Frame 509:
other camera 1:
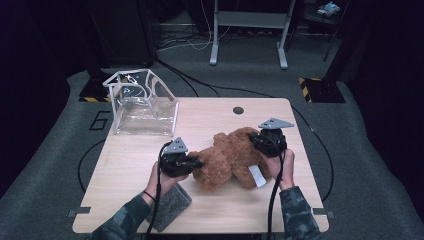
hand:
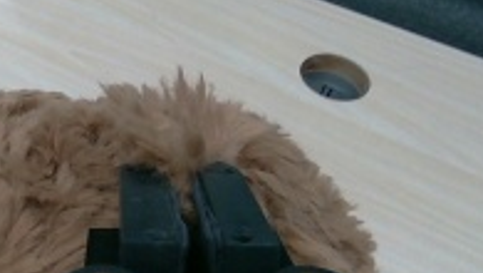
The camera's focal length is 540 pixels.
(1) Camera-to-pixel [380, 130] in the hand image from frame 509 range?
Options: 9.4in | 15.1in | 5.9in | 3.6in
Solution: 15.1in
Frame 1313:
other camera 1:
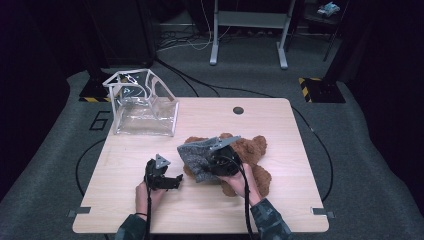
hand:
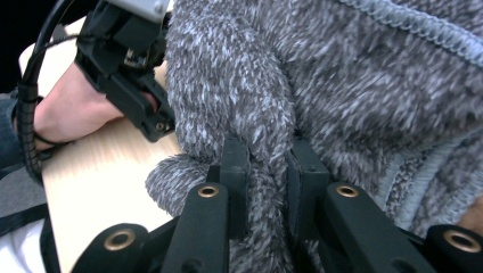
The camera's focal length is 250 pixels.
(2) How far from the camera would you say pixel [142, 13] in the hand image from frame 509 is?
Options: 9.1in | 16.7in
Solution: 16.7in
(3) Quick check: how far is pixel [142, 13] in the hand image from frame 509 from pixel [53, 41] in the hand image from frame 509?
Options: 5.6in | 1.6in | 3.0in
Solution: 3.0in
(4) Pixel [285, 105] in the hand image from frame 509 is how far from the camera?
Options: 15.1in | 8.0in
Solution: 15.1in
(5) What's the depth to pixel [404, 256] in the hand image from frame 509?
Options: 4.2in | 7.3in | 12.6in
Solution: 12.6in
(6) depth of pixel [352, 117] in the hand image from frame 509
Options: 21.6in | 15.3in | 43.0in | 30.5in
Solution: 15.3in
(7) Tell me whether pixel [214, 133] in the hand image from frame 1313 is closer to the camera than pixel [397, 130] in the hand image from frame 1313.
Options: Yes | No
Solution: No
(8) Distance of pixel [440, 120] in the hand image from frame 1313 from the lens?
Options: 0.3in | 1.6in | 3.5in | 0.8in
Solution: 3.5in
